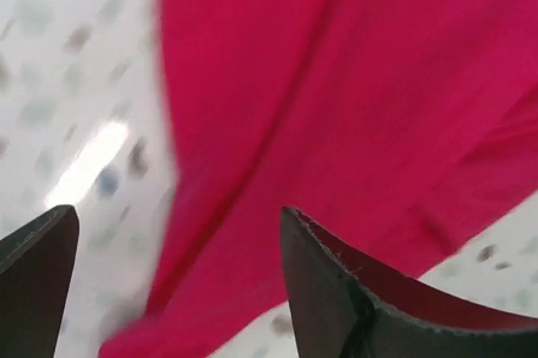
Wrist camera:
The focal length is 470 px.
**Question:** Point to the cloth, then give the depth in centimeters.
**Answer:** (376, 63), 24.8 centimeters

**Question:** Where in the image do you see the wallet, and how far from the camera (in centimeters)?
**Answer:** I can't tell, because I don't see any wallet.

